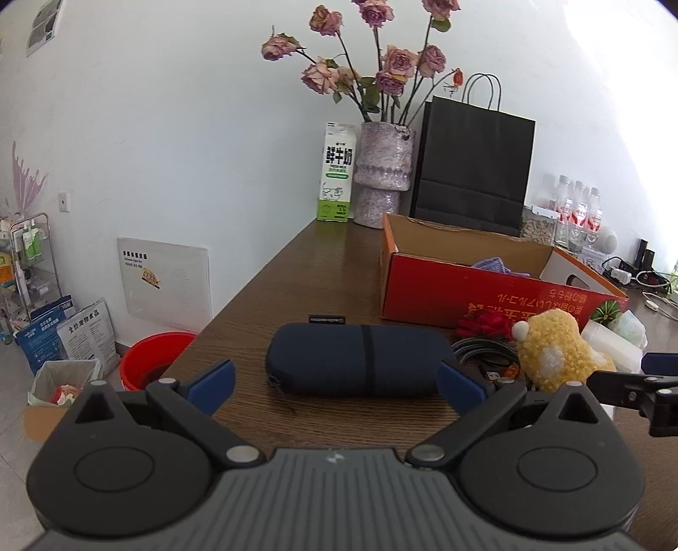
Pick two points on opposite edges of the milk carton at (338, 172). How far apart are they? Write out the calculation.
Actual size ≈ 7.0 cm
Edges: (321, 171), (352, 174)
Apparent size = sqrt((352 - 321)^2 + (174 - 171)^2) = 31 px
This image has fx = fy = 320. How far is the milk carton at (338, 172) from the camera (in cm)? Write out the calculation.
Distance = focal length * actual size / apparent size = 320 * 7.0 / 31 = 72.3 cm
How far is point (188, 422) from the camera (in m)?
0.07
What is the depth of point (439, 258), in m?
0.52
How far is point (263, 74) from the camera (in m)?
0.71
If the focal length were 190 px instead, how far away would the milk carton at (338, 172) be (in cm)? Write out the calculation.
Distance = focal length * actual size / apparent size = 190 * 7.0 / 31 = 42.9 cm
